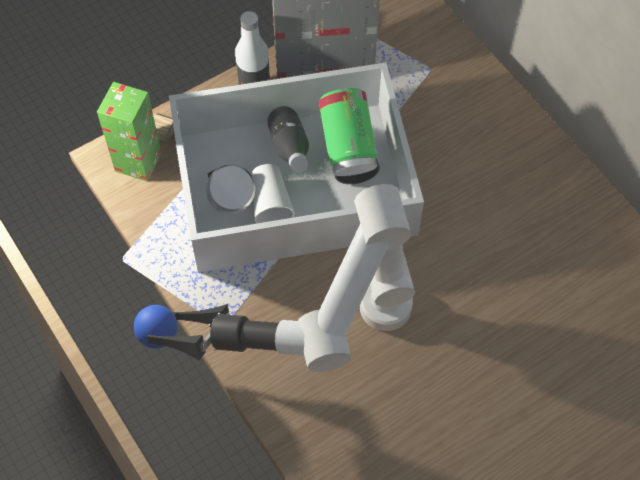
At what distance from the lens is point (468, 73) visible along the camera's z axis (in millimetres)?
2214

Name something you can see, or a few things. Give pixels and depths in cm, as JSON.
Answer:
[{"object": "bottle", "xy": [251, 52], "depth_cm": 203.5}, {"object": "can", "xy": [230, 189], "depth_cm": 199.4}]

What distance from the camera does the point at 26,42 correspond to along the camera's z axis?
329.1 centimetres

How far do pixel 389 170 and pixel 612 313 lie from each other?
18.76 inches

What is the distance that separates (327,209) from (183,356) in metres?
0.910

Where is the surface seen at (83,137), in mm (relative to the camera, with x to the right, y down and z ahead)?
(-653, -283, 3136)

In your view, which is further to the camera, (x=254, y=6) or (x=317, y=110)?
(x=254, y=6)

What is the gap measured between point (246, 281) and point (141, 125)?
0.328m

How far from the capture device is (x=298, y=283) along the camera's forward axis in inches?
78.65

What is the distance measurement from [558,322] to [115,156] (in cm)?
84.0

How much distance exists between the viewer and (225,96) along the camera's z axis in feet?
6.746

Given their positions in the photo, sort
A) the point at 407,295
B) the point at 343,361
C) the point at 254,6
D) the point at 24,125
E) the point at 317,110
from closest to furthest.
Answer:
1. the point at 343,361
2. the point at 407,295
3. the point at 317,110
4. the point at 24,125
5. the point at 254,6

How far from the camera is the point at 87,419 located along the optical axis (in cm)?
275.0

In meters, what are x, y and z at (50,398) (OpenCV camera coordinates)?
(-0.659, 0.387, 2.775)

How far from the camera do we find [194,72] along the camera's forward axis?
10.636ft

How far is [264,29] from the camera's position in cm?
331.6

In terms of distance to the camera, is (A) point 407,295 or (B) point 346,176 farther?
(B) point 346,176

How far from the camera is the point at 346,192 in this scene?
2082mm
